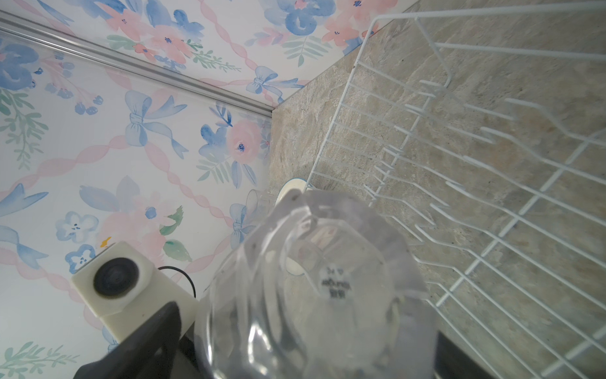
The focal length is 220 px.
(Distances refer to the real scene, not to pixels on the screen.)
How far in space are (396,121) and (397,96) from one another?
0.128 ft

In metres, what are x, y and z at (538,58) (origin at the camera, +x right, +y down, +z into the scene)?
(0.242, -0.127, 0.248)

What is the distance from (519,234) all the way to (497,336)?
4.05 inches

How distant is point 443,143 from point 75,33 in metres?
0.785

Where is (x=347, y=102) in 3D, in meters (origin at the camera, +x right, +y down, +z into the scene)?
(0.090, -0.170, 0.465)

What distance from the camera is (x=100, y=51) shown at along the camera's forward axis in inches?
19.86

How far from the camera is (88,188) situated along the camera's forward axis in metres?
0.490

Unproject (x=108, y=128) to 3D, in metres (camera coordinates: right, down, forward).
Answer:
(-0.502, -0.147, 0.524)

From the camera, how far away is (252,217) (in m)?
0.755

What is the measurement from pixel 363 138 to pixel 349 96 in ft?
0.338

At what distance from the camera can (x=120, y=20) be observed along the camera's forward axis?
1.422 ft

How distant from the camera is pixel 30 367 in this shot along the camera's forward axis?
0.414 meters

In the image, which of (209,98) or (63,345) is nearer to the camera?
(63,345)

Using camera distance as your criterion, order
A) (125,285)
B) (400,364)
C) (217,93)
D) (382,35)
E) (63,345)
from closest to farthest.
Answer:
(400,364), (125,285), (382,35), (63,345), (217,93)

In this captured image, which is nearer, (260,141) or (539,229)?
(539,229)

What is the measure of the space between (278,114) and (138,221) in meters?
0.499

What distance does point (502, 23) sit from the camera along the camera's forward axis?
10.82 inches

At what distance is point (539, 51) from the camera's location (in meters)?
0.244

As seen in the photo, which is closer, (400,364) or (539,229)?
(400,364)

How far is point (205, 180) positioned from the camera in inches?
26.18

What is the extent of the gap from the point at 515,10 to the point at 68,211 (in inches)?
32.89

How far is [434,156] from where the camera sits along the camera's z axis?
318 millimetres

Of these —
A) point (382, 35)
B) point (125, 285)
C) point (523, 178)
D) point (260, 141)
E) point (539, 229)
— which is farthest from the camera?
point (260, 141)
